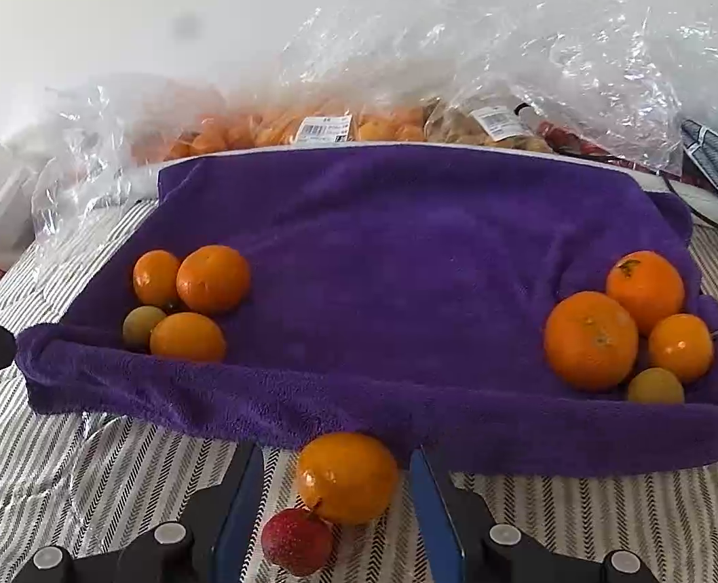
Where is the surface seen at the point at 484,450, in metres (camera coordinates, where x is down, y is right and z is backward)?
(0.054, 0.045, -0.135)

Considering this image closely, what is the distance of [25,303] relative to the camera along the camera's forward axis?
10.71 inches

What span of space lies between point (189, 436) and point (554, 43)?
1.366 feet

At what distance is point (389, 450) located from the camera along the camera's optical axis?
0.455 feet

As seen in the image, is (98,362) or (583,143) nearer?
(98,362)

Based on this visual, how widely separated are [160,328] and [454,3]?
1.268 ft

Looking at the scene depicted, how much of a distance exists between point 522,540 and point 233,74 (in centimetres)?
48.6

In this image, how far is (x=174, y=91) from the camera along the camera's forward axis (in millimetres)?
352

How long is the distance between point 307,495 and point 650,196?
0.956 feet

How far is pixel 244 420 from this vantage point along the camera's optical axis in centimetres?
15.2

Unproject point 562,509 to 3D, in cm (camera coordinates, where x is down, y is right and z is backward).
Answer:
(7.8, 7.8, -12.7)

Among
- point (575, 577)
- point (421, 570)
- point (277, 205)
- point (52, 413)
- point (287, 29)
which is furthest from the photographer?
point (287, 29)

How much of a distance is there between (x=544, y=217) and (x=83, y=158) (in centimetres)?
38.6

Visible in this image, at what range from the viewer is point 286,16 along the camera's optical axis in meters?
0.368

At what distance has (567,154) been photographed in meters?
0.338

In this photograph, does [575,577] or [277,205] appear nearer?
[575,577]

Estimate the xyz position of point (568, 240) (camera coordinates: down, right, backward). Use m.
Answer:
(-0.035, 0.128, -0.233)

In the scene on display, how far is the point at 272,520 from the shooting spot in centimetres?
11.9

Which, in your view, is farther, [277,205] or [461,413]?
[277,205]

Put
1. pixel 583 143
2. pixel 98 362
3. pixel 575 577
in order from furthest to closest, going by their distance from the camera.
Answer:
pixel 583 143, pixel 98 362, pixel 575 577

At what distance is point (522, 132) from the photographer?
1.061 ft

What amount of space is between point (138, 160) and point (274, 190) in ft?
0.504

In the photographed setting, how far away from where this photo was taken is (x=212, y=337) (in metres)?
0.177
